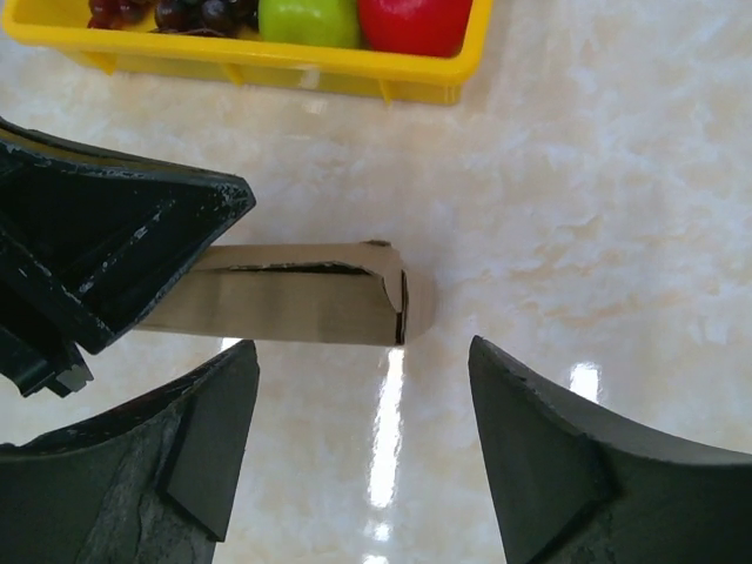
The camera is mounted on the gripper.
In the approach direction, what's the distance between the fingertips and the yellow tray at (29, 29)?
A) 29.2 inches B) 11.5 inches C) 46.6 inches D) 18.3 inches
B

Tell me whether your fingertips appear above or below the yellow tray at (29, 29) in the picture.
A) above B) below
B

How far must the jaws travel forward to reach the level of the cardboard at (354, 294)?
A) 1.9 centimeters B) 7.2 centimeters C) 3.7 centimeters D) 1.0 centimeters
C

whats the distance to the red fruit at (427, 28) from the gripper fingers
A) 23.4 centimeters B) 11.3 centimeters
A

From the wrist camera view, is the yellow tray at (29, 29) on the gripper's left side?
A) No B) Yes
B

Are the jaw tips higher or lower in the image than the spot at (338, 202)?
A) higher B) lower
B

